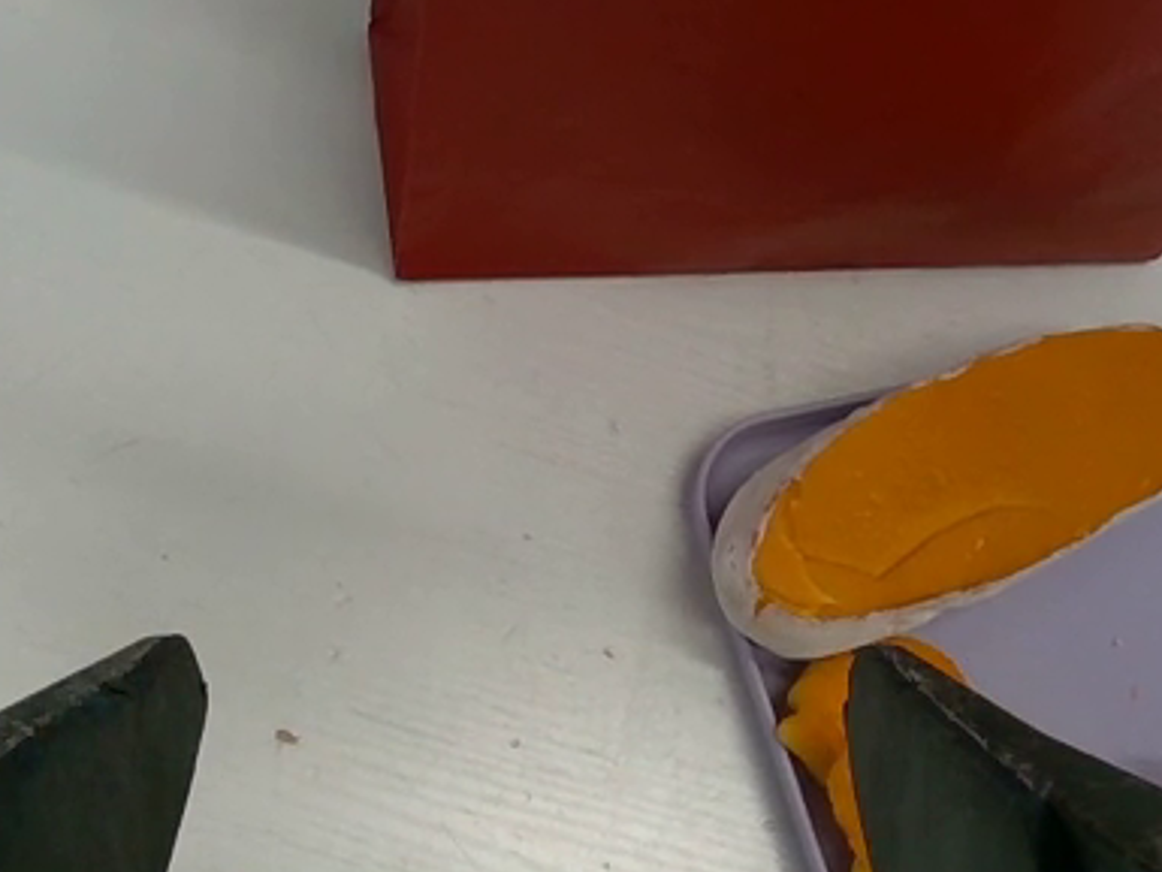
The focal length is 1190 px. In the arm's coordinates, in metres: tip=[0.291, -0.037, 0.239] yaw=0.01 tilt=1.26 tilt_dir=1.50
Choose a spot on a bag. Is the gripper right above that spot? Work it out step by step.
Bag: pixel (686, 34)
Going straight down, the gripper lands at: (371, 853)
Gap right in the picture ≈ 0.062 m
Gap up in the picture ≈ 0.203 m
Picture right, in the arm's axes = (cos(yaw), sin(yaw)) = (cos(0.01), sin(0.01)) = (1.000, 0.010)
Picture up, in the arm's axes = (-sin(yaw), cos(yaw)) = (-0.010, 1.000)
Move = gap right × picture right + gap up × picture up = 0.062 × (1.000, 0.010) + 0.203 × (-0.010, 1.000) = (0.060, 0.204) m
Target = tip + move = (0.291, -0.037) + (0.060, 0.204) = (0.351, 0.167) m
Length of the move = √(0.060² + 0.204²) = 0.213 m
Lined up (within 0.02 m)? 0.213 ≥ 0.02, so no
